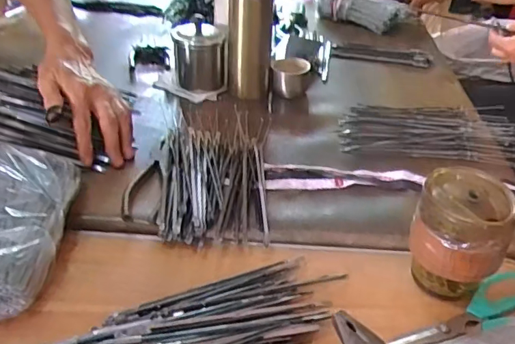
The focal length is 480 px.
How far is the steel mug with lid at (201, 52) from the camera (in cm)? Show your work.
Opposite edges: (197, 13), (197, 90)
Real size ≈ 12.4 cm
Size in pixels = 90 − 13 = 77 px
Depth = focal length × real size / size in pixels = 480 × 12.4 / 77 = 77.3 cm
